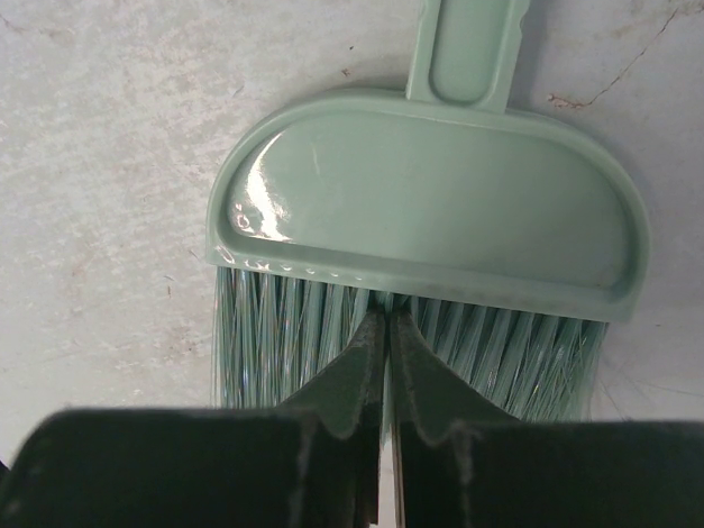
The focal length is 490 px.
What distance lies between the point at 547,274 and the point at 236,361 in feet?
0.332

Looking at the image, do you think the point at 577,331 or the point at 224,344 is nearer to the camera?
the point at 577,331

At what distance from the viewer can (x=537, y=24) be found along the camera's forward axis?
107 millimetres

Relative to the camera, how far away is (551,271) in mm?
131

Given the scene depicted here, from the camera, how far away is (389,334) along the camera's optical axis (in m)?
0.126

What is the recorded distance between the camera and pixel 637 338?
0.143 m

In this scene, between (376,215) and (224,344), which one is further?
(224,344)

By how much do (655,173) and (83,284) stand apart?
0.172 m

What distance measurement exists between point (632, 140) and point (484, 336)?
0.068 m

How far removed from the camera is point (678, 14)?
0.102 m

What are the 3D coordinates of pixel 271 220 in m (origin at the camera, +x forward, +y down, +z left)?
(0.137, -0.012, 0.022)

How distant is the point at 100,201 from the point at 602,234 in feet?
0.463

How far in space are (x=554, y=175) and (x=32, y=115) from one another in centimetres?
13.9

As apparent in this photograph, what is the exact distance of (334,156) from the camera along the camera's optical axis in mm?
125

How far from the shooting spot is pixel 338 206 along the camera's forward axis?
13.1 centimetres

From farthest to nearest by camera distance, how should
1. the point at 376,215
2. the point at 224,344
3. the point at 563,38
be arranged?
1. the point at 224,344
2. the point at 376,215
3. the point at 563,38

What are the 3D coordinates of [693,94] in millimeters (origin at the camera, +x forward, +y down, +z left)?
(109, -41, -82)

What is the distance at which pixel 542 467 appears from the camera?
0.031 meters

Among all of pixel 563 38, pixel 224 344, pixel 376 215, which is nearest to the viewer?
pixel 563 38

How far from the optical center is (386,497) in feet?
0.232

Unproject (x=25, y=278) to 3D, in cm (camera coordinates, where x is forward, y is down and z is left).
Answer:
(16.3, 0.4, 10.4)

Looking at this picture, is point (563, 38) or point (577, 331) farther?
point (577, 331)
